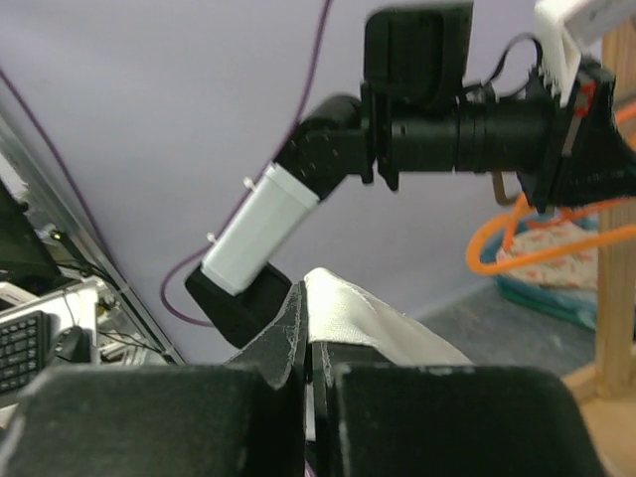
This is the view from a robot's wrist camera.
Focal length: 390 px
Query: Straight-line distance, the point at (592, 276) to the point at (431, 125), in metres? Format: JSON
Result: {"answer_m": 0.611}
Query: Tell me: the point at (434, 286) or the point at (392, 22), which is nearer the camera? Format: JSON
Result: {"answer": "point at (392, 22)"}
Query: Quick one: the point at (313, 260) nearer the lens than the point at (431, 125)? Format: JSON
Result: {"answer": false}
